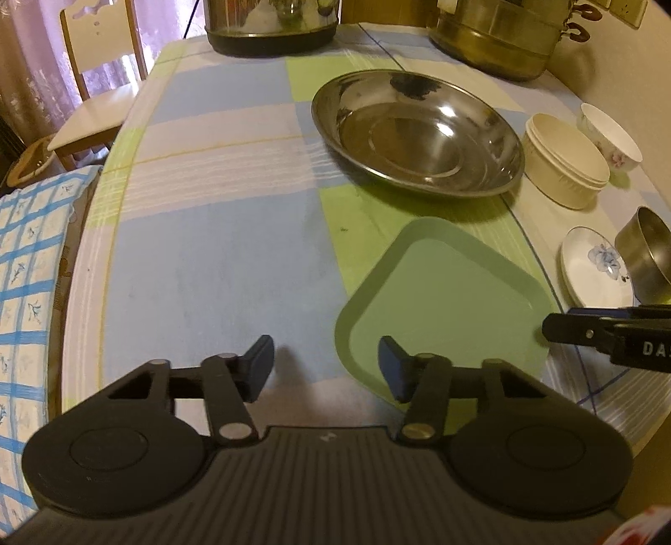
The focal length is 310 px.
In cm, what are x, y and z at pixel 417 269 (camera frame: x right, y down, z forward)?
(6.3, 0.2, 21.5)

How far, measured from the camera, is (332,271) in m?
0.211

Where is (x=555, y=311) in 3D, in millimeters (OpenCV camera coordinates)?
(185, 37, 203)

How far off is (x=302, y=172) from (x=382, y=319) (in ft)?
0.464

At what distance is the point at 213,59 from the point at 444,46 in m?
0.399

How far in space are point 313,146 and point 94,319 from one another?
9.39 inches

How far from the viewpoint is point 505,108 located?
1.169 ft

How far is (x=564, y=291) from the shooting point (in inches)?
8.33

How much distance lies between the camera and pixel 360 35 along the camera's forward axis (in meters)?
0.466

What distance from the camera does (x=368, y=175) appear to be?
0.852ft

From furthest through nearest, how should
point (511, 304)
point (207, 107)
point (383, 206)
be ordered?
point (207, 107)
point (383, 206)
point (511, 304)

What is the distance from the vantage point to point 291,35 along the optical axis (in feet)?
1.181

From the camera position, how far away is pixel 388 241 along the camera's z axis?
0.747ft

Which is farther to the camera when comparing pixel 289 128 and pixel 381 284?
pixel 289 128

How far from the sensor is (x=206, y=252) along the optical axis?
0.213 metres

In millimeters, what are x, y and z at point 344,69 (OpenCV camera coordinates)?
(23, -273, 373)

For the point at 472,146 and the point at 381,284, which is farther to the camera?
the point at 472,146

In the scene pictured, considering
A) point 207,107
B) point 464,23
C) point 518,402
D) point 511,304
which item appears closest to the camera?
point 518,402

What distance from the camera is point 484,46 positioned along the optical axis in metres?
0.373

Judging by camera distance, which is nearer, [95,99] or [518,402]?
[518,402]

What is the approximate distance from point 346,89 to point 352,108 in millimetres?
24

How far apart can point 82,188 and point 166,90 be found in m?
0.504

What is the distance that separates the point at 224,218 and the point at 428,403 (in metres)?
0.203
